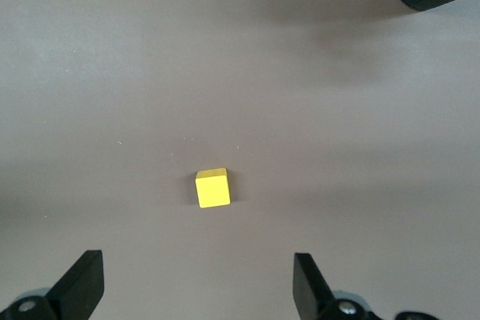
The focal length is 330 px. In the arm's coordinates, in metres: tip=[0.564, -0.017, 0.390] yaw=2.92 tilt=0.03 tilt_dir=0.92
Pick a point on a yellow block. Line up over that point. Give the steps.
Yellow block: at (212, 182)
Where the gripper would land: (217, 144)
Gap right in the image ≈ -0.007 m
Gap up in the image ≈ -0.054 m
Image right, in the arm's axes = (cos(yaw), sin(yaw)) = (cos(2.92), sin(2.92)) = (-0.976, 0.220)
Image up, in the arm's axes = (-sin(yaw), cos(yaw)) = (-0.220, -0.976)
Move = gap right * image right + gap up * image up = -0.007 * (-0.976, 0.220) + (-0.054) * (-0.220, -0.976) = (0.019, 0.051) m
New position = tip + move = (0.564, -0.017) + (0.019, 0.051) = (0.583, 0.034) m
Distance to move = sqrt(0.019^2 + 0.051^2) = 0.054 m
Lined up before moving (within 0.02 m)? 0.054 >= 0.02, so no
